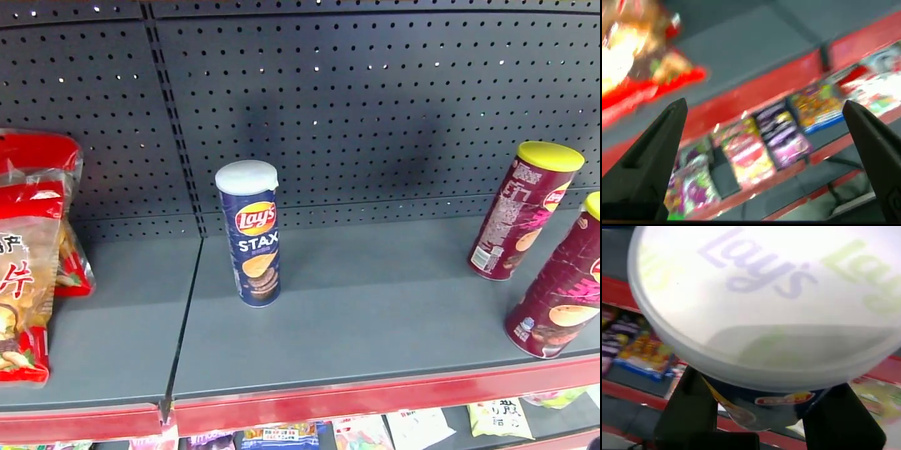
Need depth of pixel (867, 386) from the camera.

About 56.5 cm

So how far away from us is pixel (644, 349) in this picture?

About 68.9 cm

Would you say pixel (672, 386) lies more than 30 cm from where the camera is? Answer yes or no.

Yes

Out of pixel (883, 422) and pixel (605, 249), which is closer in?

Pixel (605, 249)

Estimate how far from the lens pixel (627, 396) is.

About 64.9 cm

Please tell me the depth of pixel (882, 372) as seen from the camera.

About 31.2 cm

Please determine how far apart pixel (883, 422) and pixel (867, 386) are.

About 10.8 cm

